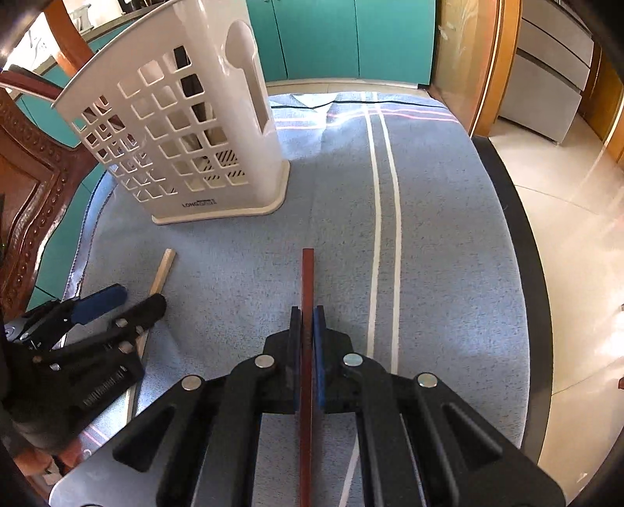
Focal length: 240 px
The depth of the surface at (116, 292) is 14.4 cm.
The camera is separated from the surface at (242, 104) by 10.8 cm.
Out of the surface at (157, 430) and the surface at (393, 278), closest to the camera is the surface at (157, 430).
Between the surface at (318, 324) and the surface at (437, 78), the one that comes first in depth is the surface at (318, 324).
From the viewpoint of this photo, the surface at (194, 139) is 12.3 cm away.
